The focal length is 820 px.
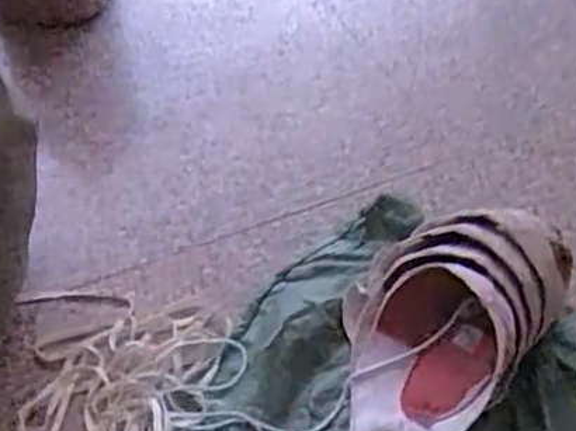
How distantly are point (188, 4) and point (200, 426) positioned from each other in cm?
64.3

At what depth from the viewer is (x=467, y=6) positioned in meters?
1.150

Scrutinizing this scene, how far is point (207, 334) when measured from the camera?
84.5cm

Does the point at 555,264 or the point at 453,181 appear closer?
the point at 555,264

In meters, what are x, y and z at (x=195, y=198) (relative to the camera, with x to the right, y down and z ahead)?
(-0.110, -0.020, 0.973)

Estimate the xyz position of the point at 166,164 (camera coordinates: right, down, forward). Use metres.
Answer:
(-0.151, -0.063, 1.016)

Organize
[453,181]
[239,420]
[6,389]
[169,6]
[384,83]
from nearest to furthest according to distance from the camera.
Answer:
[239,420] < [6,389] < [453,181] < [384,83] < [169,6]

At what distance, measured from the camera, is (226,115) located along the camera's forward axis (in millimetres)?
1051

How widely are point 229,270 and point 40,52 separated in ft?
1.569

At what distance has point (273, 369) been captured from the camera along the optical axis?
81.2 centimetres

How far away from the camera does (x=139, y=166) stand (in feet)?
3.360

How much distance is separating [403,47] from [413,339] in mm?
464

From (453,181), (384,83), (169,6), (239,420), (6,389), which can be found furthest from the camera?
(169,6)

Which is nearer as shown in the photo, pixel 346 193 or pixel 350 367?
pixel 350 367

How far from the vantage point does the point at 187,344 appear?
0.839m

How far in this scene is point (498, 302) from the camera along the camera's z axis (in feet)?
2.418

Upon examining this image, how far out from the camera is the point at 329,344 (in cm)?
82.0

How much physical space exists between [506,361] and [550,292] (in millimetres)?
81

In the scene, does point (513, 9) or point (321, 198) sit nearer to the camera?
point (321, 198)

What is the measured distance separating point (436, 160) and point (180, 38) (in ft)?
1.312

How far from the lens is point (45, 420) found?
799mm

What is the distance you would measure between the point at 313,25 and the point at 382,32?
0.094m

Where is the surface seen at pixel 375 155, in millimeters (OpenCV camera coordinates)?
(107, -73, 1000)
